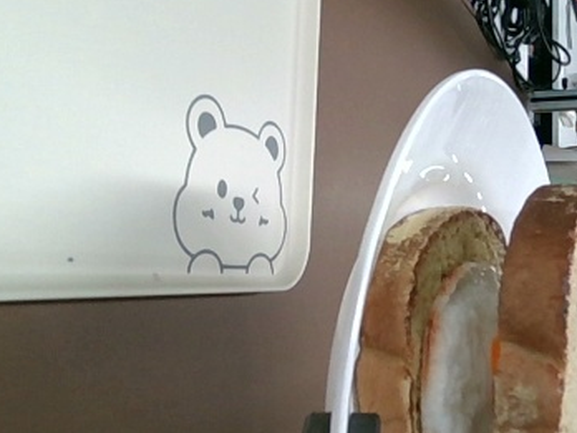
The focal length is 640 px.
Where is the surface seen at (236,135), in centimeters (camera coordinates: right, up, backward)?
(-3.0, 4.9, -39.6)

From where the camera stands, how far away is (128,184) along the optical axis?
32.1 cm

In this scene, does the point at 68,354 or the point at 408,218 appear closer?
the point at 408,218

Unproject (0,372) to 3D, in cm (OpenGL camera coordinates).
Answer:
(-11.0, -6.0, -26.6)

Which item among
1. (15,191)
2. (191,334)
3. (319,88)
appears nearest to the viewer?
(15,191)

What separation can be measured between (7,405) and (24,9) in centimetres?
15.7

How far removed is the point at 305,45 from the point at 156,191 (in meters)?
0.189

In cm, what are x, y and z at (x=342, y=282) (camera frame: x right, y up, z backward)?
(4.6, -5.5, -53.1)

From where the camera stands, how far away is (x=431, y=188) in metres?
0.218

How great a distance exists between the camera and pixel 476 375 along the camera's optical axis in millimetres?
191

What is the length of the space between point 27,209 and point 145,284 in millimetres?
74

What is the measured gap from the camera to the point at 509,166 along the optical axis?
9.81 inches

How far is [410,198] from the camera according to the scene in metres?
0.207

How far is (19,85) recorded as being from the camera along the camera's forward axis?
0.270 meters

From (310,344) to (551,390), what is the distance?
331 millimetres

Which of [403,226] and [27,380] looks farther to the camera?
[27,380]

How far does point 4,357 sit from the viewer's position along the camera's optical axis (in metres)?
0.268

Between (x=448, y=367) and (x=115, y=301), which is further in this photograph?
(x=115, y=301)

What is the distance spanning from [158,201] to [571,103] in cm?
119.6

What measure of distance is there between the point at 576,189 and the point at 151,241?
21.4 cm

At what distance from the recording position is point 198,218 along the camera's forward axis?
1.195ft

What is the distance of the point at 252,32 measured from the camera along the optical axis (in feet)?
1.344

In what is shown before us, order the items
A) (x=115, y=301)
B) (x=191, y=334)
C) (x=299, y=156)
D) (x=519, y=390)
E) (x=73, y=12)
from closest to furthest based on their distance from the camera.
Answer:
1. (x=519, y=390)
2. (x=73, y=12)
3. (x=115, y=301)
4. (x=191, y=334)
5. (x=299, y=156)
